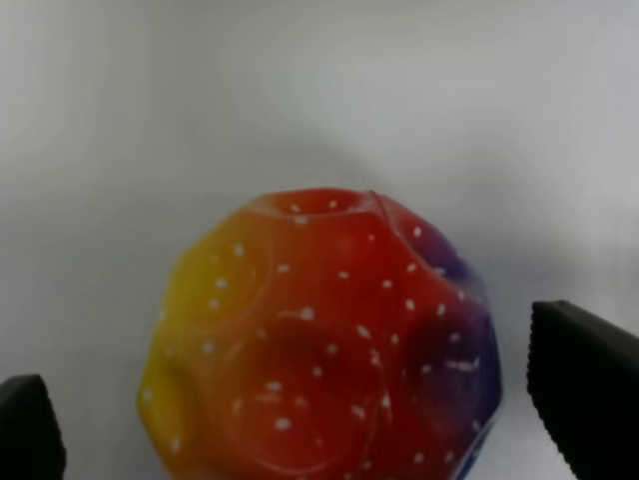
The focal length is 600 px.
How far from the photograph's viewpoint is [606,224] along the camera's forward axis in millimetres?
144

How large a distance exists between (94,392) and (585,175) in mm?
131

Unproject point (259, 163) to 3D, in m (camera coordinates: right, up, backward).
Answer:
(-0.015, 0.021, -0.155)

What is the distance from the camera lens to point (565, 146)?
0.14 m

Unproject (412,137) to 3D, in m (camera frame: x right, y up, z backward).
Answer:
(0.024, 0.026, -0.148)

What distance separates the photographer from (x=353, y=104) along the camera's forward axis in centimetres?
15.1

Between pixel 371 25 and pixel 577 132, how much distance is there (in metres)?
0.06

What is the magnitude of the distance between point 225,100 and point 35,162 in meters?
0.05

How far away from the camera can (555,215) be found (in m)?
0.14

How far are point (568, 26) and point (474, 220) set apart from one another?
5.5 cm

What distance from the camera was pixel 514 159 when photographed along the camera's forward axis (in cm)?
14.5

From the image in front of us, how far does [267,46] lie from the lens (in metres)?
0.16

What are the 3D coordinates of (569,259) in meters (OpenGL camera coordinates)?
(0.059, -0.004, -0.142)

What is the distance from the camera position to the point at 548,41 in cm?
15.0

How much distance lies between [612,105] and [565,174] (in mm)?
21

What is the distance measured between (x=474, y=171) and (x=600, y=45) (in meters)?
0.04

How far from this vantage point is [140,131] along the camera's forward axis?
0.523 ft

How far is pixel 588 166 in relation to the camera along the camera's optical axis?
14.5 centimetres
